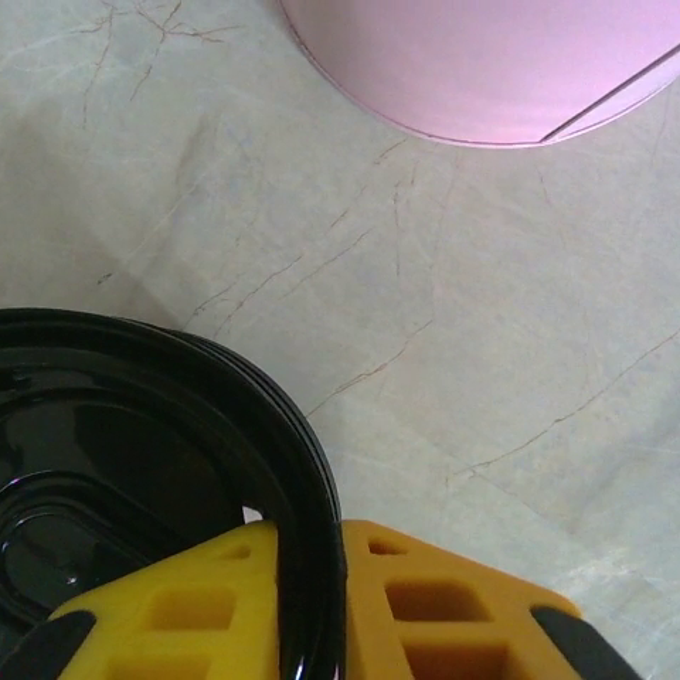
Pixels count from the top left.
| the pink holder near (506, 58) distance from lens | 7.8 centimeters |
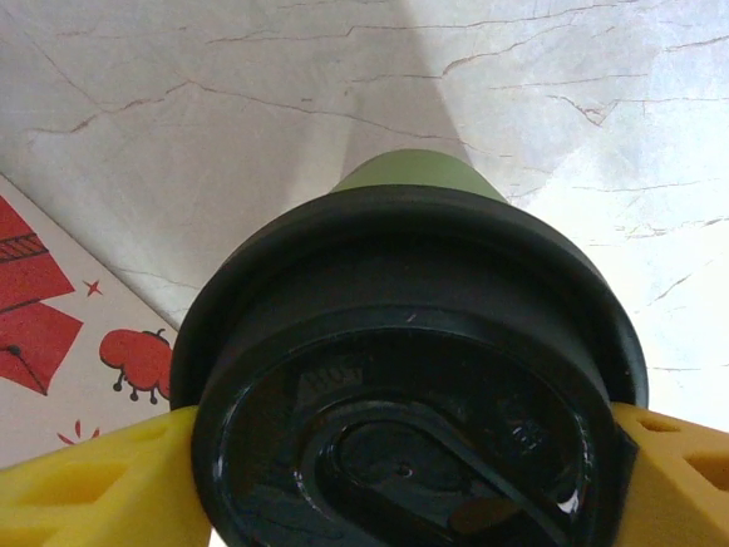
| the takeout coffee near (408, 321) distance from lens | 6.8 centimeters |
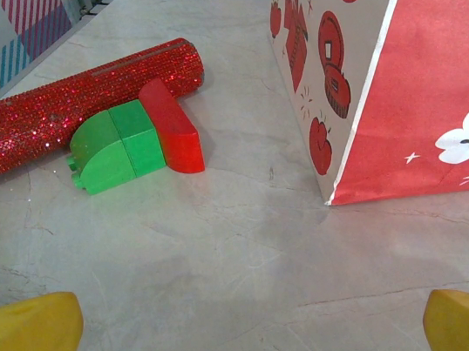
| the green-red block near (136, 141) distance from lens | 19.2 centimeters |
